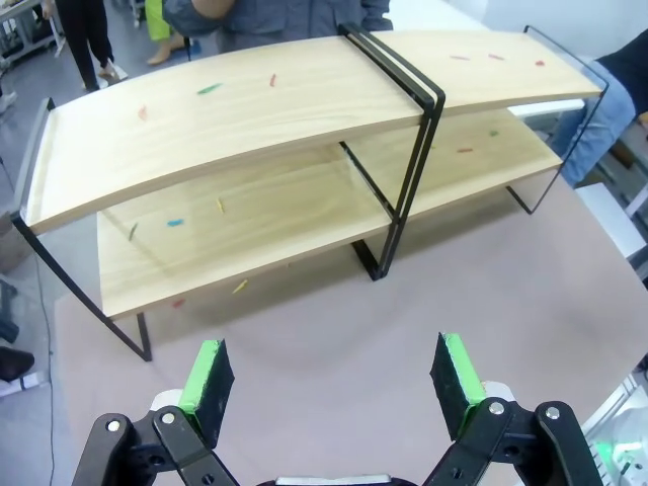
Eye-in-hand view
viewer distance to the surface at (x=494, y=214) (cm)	72.6
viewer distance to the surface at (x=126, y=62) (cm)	263.6
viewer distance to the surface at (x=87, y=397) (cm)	47.3
